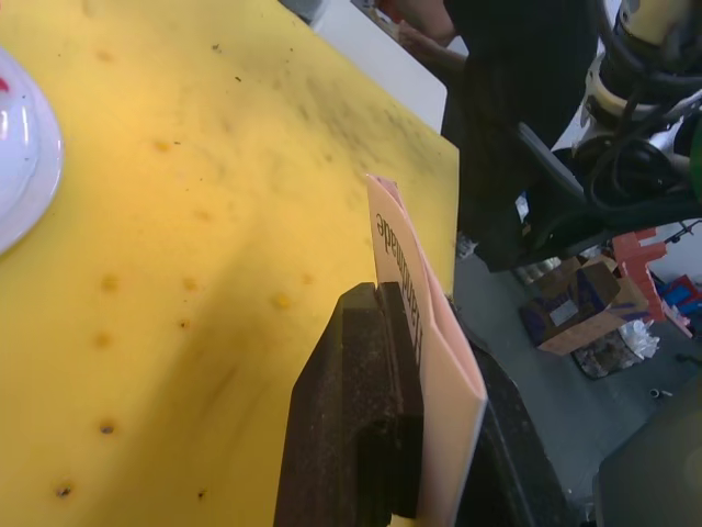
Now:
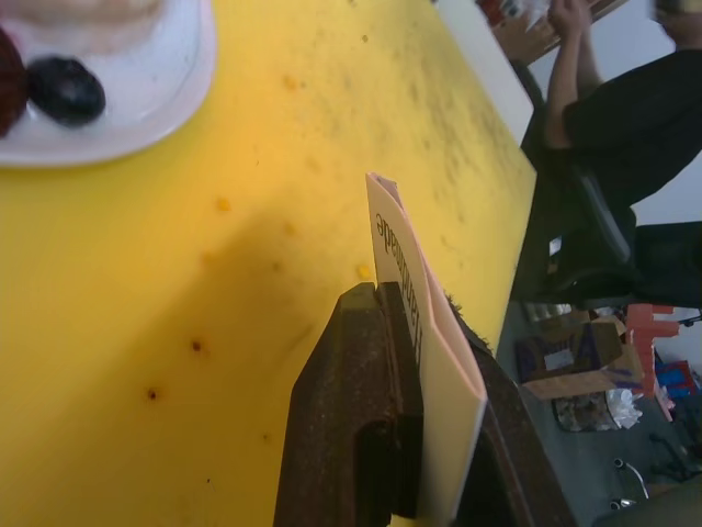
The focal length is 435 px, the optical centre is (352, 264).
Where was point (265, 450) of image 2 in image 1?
[204, 507]
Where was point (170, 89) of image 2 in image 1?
[16, 192]
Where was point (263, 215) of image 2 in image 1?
[157, 279]
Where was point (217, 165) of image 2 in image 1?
[95, 246]
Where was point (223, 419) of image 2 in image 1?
[149, 491]
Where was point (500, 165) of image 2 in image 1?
[416, 153]
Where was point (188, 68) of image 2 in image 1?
[33, 166]
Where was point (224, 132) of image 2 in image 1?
[96, 213]
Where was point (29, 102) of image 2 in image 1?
out of view
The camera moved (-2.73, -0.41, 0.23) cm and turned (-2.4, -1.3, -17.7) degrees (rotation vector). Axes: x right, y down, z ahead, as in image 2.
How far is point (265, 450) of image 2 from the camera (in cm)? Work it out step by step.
Same point in image 1: (204, 507)
Lens distortion: small
Corrected for the turn = (204, 507) rotated by (2.4, 1.3, 17.7) degrees = (156, 429)
Disparity in x = 156 − 265 = -109 px
Pixels from centre = 156 − 352 = -196 px
Depth = (focal length × move right − pixels from centre × move ahead) / disparity = (435 × (-2.73) − (-196) × 0.23) / (-109) = (-1187.55 − (-45.08)) / (-109) = -1142.47 / (-109) = 10.5 cm
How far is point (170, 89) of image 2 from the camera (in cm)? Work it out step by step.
Same point in image 1: (16, 192)
Lens distortion: small
Corrected for the turn = (16, 192) rotated by (2.4, 1.3, 17.7) degrees = (67, 77)
Disparity in x = 67 − 170 = -103 px
Pixels from centre = 67 − 352 = -285 px
Depth = (focal length × move right − pixels from centre × move ahead) / disparity = (435 × (-2.73) − (-285) × 0.23) / (-103) = (-1187.55 − (-65.55)) / (-103) = -1122 / (-103) = 10.9 cm
